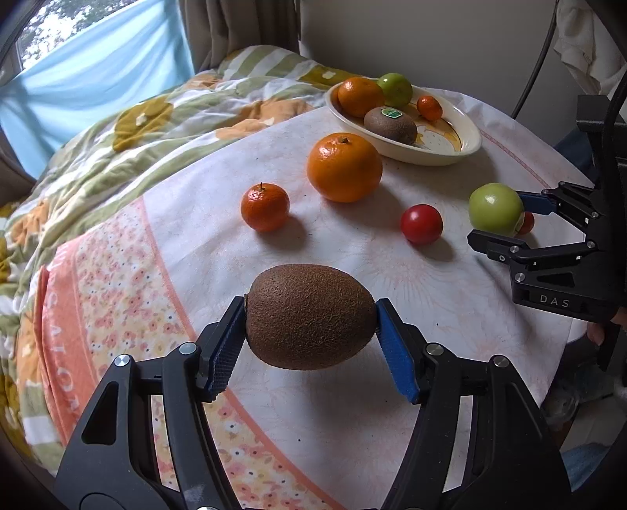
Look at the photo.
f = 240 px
Q1. is the camera less than 6 cm away from the surface at (x=291, y=391)
True or false?
A1. False

Q2. Tell me which of the surface at (x=319, y=352) and the surface at (x=271, y=100) is more distant from the lens.
A2. The surface at (x=271, y=100)

Q3. Could you estimate how far the surface at (x=280, y=333) is from the camera? Round it.
A3. Around 9 cm

